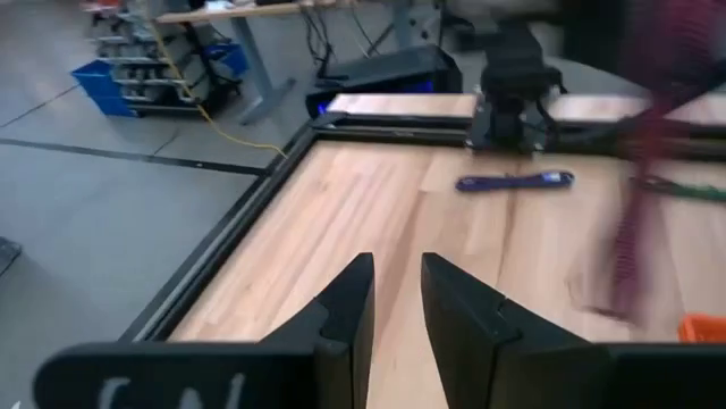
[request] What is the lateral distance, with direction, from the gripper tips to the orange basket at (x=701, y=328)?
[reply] Maybe 27.5 centimetres to the right.
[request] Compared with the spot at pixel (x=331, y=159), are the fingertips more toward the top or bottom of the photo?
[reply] The fingertips are closer to the bottom edge than the spot at pixel (x=331, y=159).
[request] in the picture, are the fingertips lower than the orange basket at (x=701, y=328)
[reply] No.
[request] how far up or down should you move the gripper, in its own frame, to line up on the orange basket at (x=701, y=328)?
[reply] It's 14.7 centimetres down.
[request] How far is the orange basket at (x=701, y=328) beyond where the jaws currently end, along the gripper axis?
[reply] 16.0 centimetres more.
